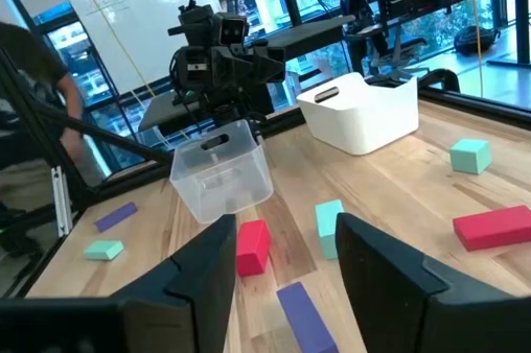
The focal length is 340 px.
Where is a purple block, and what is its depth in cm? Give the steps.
Pixel: (310, 333)
Edge pixels: (292, 330), (320, 317)
Size in the image = √((320 − 292)² + (330 − 317)²) = 31 px
Real size ≈ 2.4 cm
Distance = focal length × real size / size in the image = 340 × 2.4 / 31 = 26.3 cm
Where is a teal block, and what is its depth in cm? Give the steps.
Pixel: (471, 150)
Edge pixels: (470, 139), (470, 172)
Size in the image = 172 − 139 = 33 px
Real size ≈ 3.9 cm
Distance = focal length × real size / size in the image = 340 × 3.9 / 33 = 40.2 cm
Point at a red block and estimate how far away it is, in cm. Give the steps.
Pixel: (501, 227)
Edge pixels: (497, 209), (502, 244)
Size in the image = √((502 − 497)² + (244 − 209)²) = 35 px
Real size ≈ 3.2 cm
Distance = focal length × real size / size in the image = 340 × 3.2 / 35 = 31.1 cm
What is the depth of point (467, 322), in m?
0.049
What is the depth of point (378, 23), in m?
2.379
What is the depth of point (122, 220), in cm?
61.6
